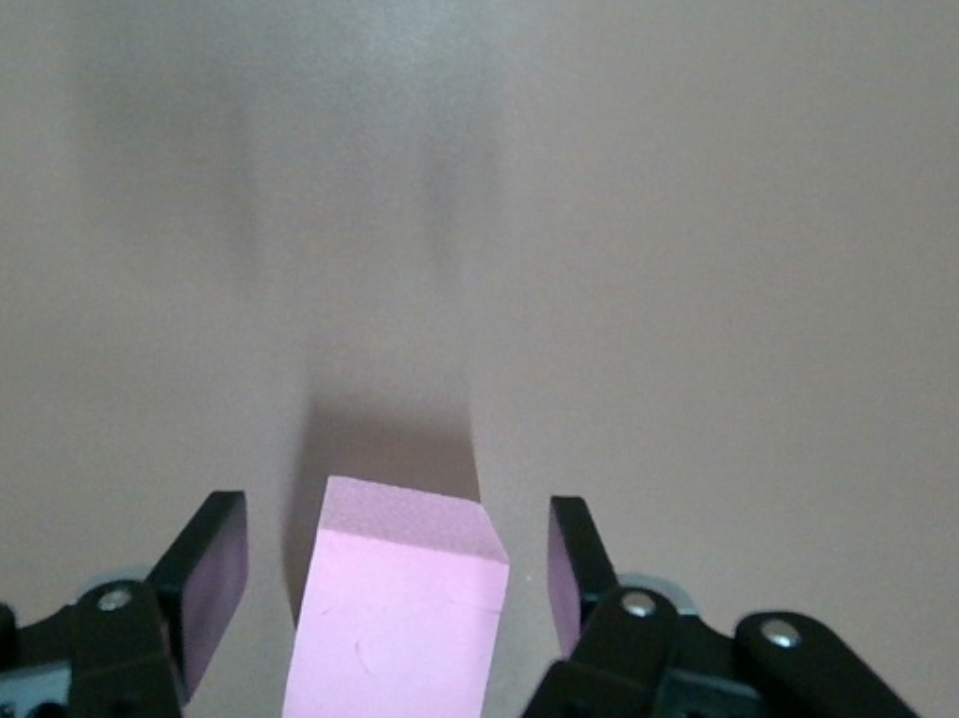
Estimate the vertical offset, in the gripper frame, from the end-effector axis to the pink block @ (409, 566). It's 31 mm down in the gripper's frame.
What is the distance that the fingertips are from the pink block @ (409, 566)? About 61 mm straight-line.
